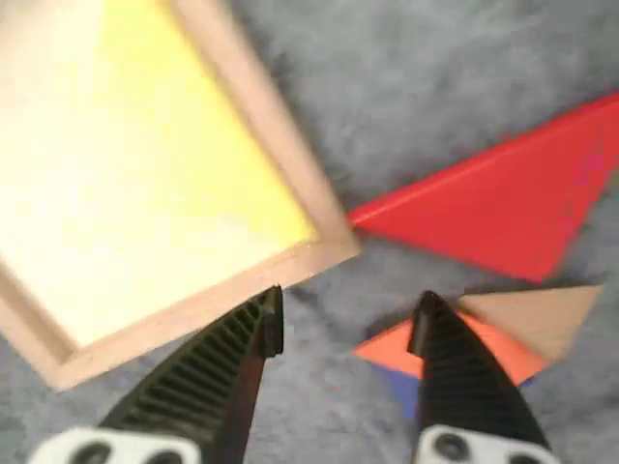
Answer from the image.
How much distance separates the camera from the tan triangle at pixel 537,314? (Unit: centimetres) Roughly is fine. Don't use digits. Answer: sixteen centimetres
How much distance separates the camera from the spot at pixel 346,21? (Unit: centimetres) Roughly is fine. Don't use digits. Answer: twelve centimetres
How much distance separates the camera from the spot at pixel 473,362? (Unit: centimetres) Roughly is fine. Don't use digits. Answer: ten centimetres
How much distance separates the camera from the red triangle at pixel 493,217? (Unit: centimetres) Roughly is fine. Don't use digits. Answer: fourteen centimetres
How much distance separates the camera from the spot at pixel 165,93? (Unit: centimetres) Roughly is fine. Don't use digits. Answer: thirteen centimetres
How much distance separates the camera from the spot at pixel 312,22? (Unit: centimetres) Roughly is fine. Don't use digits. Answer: twelve centimetres
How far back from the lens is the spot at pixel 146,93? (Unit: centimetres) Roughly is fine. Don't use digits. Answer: thirteen centimetres
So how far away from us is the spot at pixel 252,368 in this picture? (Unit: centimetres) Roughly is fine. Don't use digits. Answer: ten centimetres
